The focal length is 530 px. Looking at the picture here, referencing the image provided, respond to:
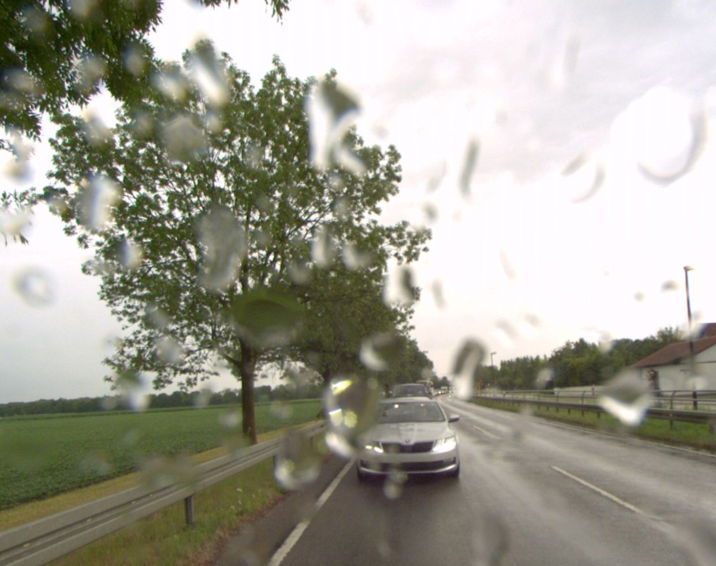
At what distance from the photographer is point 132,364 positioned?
70.2ft

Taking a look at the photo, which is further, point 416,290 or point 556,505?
point 416,290

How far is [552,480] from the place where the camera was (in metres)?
8.29

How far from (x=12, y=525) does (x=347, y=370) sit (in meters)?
33.6

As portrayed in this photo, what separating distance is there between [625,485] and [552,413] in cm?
1911

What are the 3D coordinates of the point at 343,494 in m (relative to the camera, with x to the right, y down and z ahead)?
(-0.24, 3.42, 8.16)

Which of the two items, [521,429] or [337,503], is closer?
[337,503]

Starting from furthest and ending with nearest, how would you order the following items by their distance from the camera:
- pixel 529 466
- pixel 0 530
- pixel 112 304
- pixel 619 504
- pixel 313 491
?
1. pixel 112 304
2. pixel 0 530
3. pixel 529 466
4. pixel 313 491
5. pixel 619 504

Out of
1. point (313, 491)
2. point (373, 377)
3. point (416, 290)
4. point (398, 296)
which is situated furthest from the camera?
point (373, 377)

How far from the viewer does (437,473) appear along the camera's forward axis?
8.33 m

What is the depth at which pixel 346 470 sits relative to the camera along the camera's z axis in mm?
10498

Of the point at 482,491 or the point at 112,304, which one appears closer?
the point at 482,491

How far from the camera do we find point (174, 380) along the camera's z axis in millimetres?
21803

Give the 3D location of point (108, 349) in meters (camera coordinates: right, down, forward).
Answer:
(-7.92, 2.21, 17.54)

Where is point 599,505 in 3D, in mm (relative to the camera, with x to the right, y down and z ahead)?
(3258, 2934, 6381)

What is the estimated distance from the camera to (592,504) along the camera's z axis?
6.53 m

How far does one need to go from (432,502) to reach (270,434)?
29.8 meters

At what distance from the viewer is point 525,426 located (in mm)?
20180

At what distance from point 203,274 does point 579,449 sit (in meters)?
13.5

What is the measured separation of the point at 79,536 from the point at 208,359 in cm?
1973

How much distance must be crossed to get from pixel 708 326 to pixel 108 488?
56984mm

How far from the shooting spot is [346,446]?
15.2 m

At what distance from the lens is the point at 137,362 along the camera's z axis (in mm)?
18334
